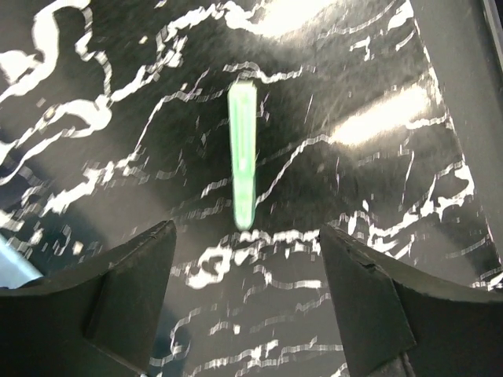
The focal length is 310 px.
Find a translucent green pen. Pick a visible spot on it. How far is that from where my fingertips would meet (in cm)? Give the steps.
Where the fingertips would meet: pixel (248, 231), depth ≈ 14.9 cm
Translucent green pen: pixel (244, 90), depth ≈ 15.2 cm
Forward = object depth − fingertip depth = 15.2 − 14.9 = 0.3 cm
Right of the fingertips ≈ -0.2 cm
Down from the fingertips ≈ -6.9 cm
Straight-line distance = √(forward² + right² + down²) = √(0.3² + (-0.2)² + (-6.9)²) = 6.9 cm
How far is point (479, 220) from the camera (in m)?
0.200
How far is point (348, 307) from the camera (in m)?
0.111
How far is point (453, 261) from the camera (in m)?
0.213
